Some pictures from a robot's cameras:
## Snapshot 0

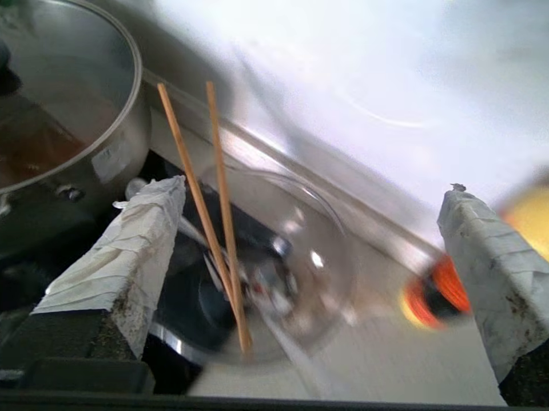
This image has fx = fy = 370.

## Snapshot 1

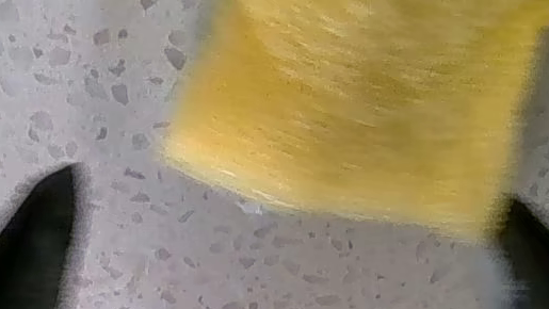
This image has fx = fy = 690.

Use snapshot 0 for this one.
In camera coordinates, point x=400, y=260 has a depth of 0.442 meters.
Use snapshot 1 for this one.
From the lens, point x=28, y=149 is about 0.138 meters away.
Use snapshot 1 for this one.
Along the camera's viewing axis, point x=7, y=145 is 0.137 meters out.
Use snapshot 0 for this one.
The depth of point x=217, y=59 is 0.444 meters.
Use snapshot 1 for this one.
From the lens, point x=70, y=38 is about 0.125 meters away.
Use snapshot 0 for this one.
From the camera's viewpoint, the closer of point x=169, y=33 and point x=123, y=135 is point x=123, y=135.
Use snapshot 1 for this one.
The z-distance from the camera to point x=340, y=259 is 0.153 meters.
